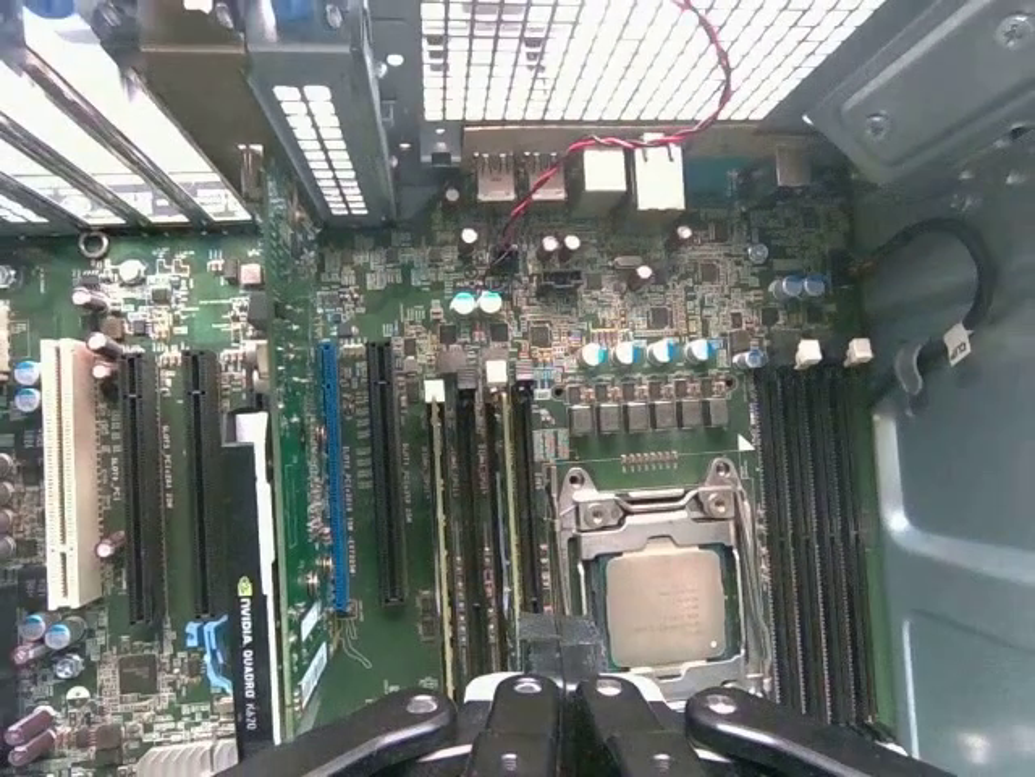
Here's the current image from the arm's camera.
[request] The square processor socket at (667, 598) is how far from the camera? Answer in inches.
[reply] 9.0 inches
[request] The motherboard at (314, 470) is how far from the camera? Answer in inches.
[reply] 7.6 inches
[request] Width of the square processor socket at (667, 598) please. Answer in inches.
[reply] 1.7 inches
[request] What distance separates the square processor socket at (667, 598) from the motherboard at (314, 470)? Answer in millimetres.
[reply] 130 millimetres
